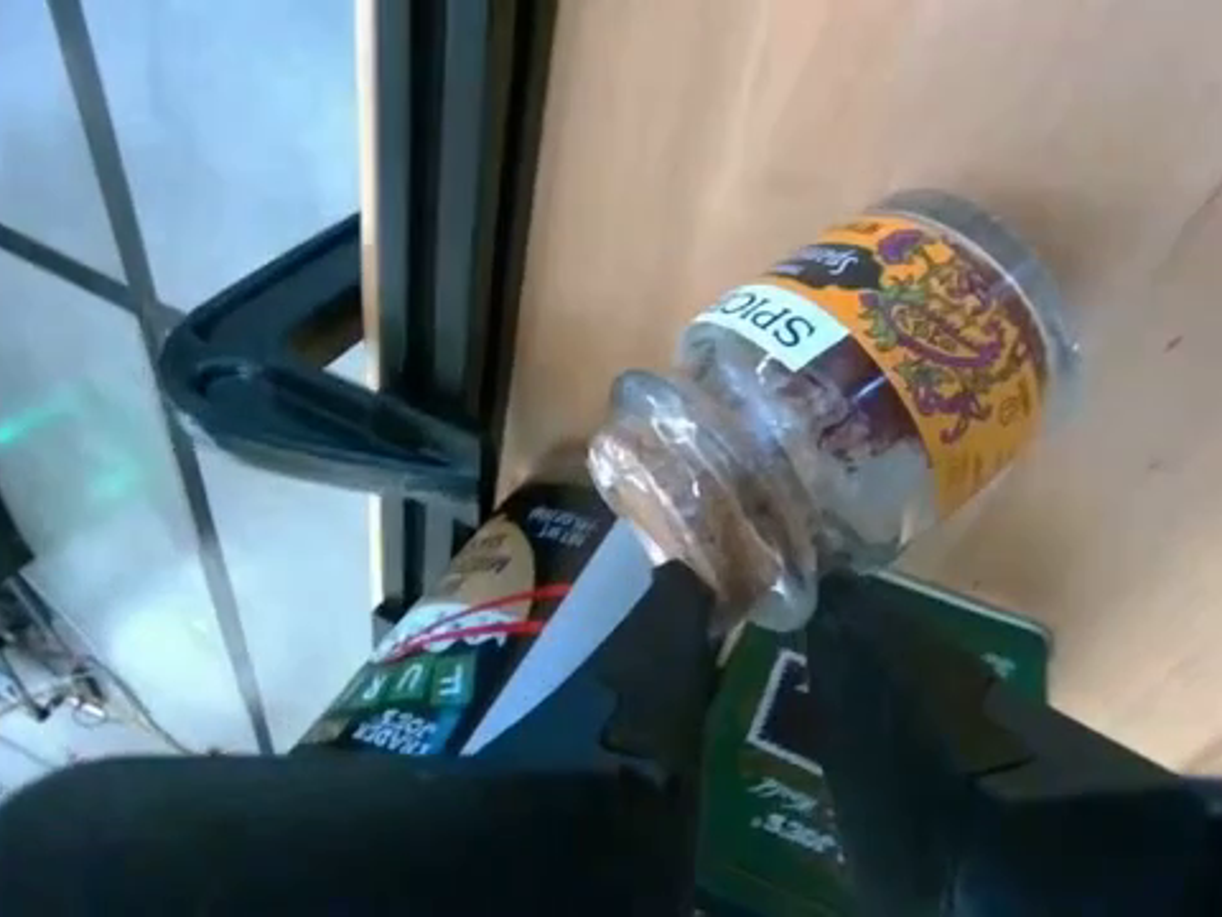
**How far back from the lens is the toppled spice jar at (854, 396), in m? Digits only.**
0.101

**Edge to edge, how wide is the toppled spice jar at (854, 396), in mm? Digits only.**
41

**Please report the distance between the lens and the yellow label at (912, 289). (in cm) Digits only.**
10.7

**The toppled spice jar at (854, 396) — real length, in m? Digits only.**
0.066

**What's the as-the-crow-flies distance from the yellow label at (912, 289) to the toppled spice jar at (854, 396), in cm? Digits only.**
1.8

